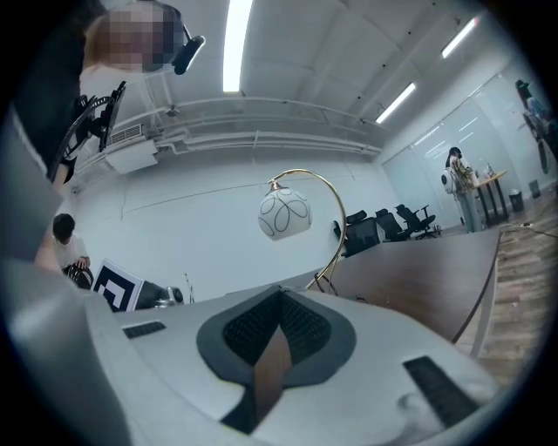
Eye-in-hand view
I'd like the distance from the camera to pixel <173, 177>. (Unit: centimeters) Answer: Estimated at 182.7 cm.
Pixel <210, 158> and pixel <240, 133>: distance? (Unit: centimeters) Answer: They're about 79.7 cm apart.
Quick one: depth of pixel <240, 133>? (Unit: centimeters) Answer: 171.6 cm, roughly.
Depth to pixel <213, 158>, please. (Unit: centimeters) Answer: It's 211.4 cm away.
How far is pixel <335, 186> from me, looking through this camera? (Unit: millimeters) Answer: The depth is 2687 mm.
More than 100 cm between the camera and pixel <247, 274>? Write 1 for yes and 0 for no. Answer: 1
